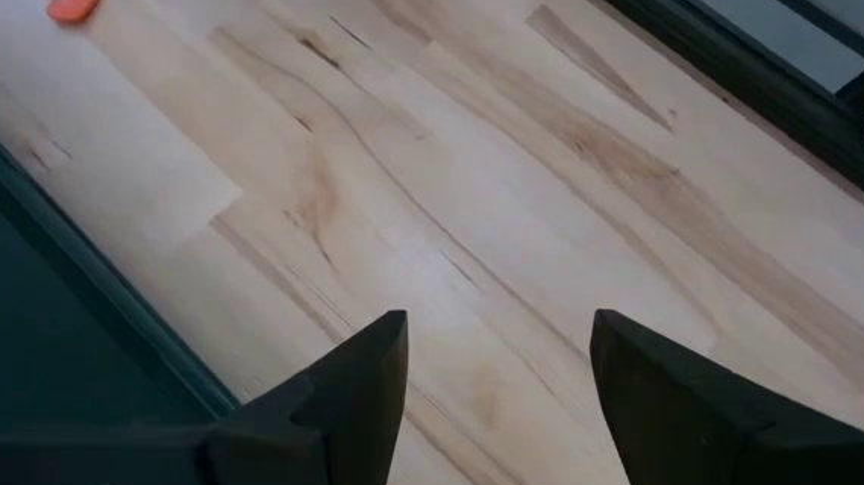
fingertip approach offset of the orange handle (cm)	19.2
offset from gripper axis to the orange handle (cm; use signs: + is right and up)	[-21.2, 8.5]
